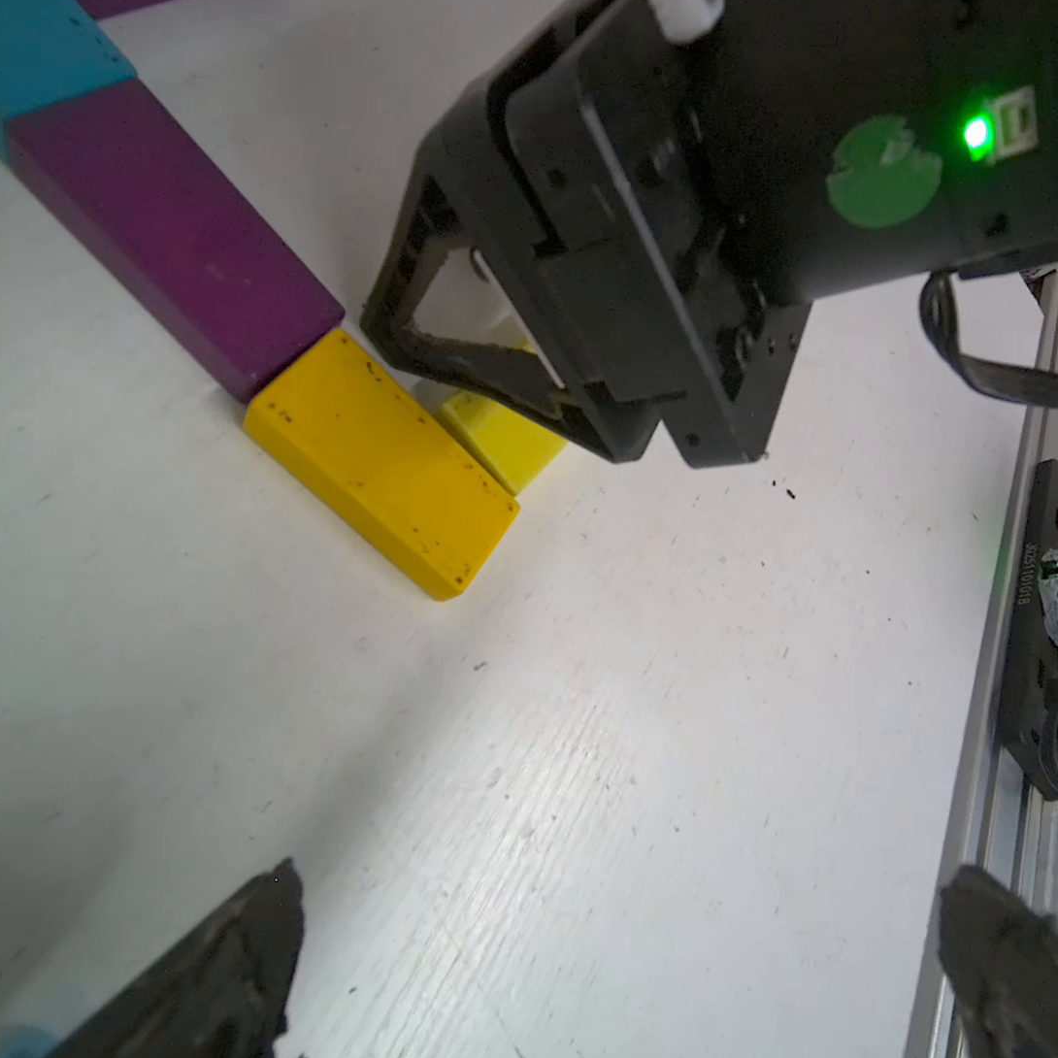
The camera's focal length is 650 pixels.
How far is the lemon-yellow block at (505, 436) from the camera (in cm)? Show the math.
True span ≈ 2.9 cm
Opposite edges: (458, 391), (542, 471)
Apparent span = √((542 − 458)² + (471 − 391)²) = 116 px
Depth = focal length × true span ÷ apparent span = 650 × 2.9 ÷ 116 = 16.2 cm
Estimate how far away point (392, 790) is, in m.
0.149
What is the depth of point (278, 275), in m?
0.147
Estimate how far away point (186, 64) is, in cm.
15.9
